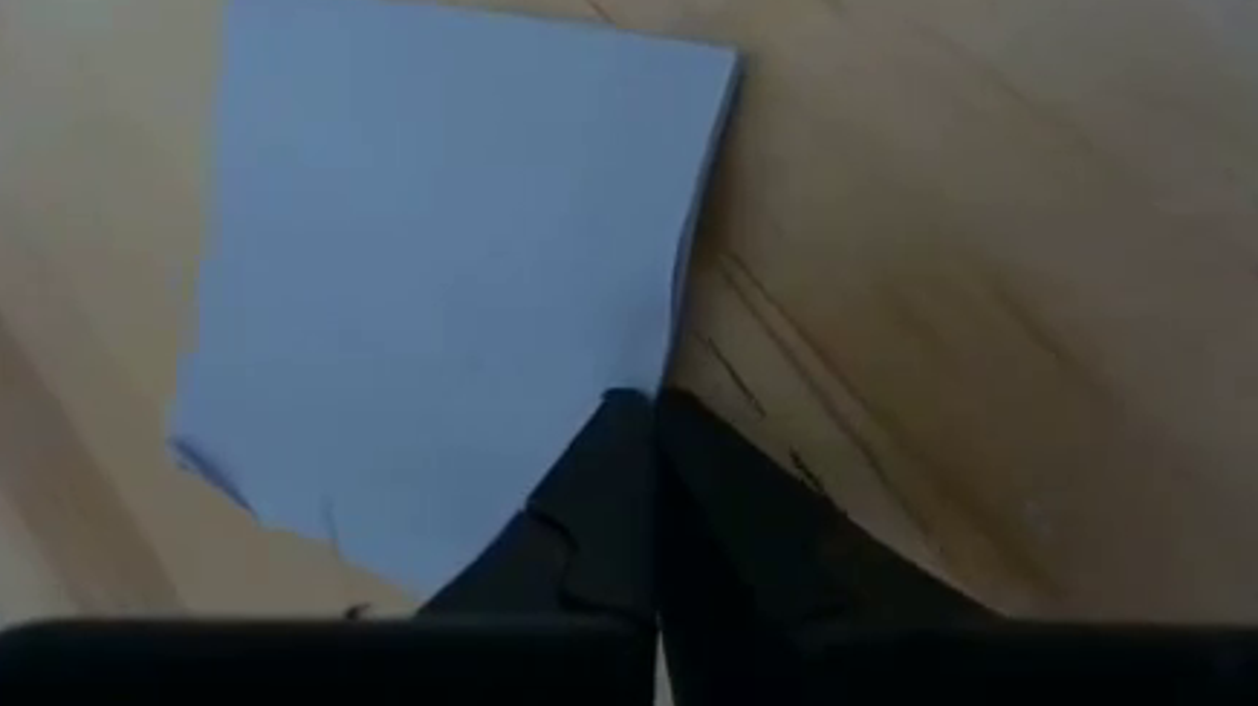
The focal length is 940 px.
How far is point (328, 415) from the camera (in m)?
0.13
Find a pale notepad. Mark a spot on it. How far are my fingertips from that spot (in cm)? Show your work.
Where the fingertips would meet: pixel (664, 446), depth: about 11.0 cm
Pale notepad: pixel (464, 154), depth: about 11.2 cm
Ahead = object depth - fingertip depth = 11.2 - 11.0 = 0.2 cm
Right of the fingertips: about -2.4 cm
Down from the fingertips: about -3.4 cm
Straight-line distance = sqrt(ahead^2 + right^2 + down^2) = sqrt(0.2^2 + (-2.4)^2 + (-3.4)^2) = 4.2 cm
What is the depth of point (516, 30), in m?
0.11
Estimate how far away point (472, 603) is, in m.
0.06
